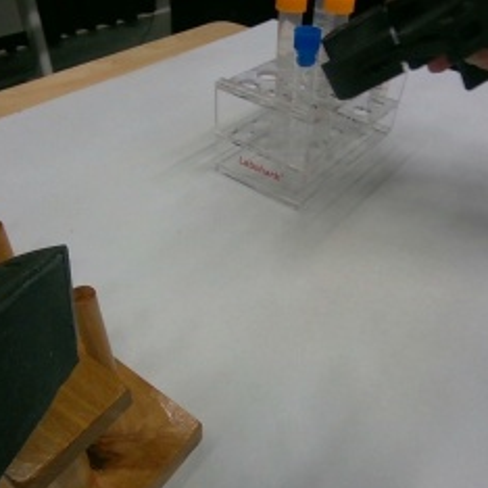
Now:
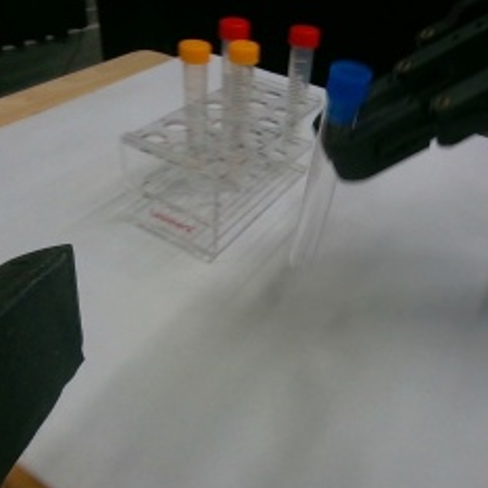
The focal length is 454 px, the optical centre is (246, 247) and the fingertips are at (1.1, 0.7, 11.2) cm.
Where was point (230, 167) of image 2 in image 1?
[325, 112]
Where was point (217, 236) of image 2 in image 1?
[306, 183]
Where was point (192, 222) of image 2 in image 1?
[281, 169]
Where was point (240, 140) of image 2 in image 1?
[331, 91]
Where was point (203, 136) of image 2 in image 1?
[295, 85]
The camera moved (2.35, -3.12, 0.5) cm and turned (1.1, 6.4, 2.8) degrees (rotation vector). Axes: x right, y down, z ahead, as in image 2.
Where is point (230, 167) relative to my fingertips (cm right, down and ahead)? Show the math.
Match in image 1: (325, 112)
Lens distortion: small
Corrected for the turn = (325, 112) rotated by (-1.1, -6.4, -2.8) degrees = (267, 121)
Parallax in y = 121 - 167 = -46 px
Pixels from centre = 121 - 247 = -126 px
Depth = (focal length × move down - pixels from centre × move ahead) / parallax = (454 × (-3.12) - (-126) × 0.5) / (-46) = (-1416.48 - (-63)) / (-46) = -1353.48 / (-46) = 29.4 cm
Right of the camera = (x - centre x) × depth / focal length = (230 - 246) × 29.4 / 454 = -1.0 cm
Down from the camera = (y - centre y) × depth / focal length = (167 - 247) × 29.4 / 454 = -5.2 cm
Offset = (right, down, depth) - fingertips = (-1.0, -5.2, 29.4) - (1.1, 0.7, 11.2) = (-2.1, -5.9, 18.2) cm
Between the fingers? no
